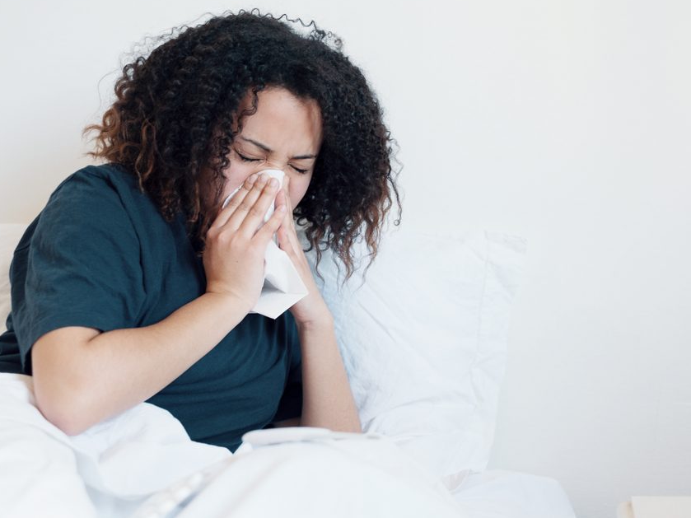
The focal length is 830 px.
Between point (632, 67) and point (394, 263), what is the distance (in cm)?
49

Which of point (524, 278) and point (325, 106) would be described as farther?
point (524, 278)

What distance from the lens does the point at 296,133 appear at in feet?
3.74

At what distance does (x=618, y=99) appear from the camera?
4.33ft

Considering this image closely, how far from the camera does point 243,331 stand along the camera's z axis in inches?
47.5

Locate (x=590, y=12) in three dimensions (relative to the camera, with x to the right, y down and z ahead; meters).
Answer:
(0.39, -0.39, 1.32)

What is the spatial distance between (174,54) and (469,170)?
1.71 feet

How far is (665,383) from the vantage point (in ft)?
4.38

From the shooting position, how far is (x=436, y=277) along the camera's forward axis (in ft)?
4.44

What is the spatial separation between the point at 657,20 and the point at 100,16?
3.15ft

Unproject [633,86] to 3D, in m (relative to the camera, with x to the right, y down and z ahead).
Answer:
(0.46, -0.27, 1.31)

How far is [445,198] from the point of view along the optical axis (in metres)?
1.42

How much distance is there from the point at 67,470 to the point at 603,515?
947mm

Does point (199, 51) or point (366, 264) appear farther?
point (366, 264)

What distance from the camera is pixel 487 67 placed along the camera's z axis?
1.37 meters

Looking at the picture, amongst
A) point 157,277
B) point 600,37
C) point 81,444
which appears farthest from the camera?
point 600,37

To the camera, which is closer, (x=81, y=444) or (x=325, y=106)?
(x=81, y=444)

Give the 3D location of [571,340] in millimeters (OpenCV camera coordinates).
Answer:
(376, 136, 1378)

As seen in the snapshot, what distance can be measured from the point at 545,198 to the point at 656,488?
0.50m

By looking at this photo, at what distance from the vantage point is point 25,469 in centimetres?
72

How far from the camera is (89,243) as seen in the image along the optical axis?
1.00 meters

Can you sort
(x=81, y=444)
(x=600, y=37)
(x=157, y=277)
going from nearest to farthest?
(x=81, y=444) < (x=157, y=277) < (x=600, y=37)

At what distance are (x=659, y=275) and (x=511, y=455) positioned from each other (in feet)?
1.27
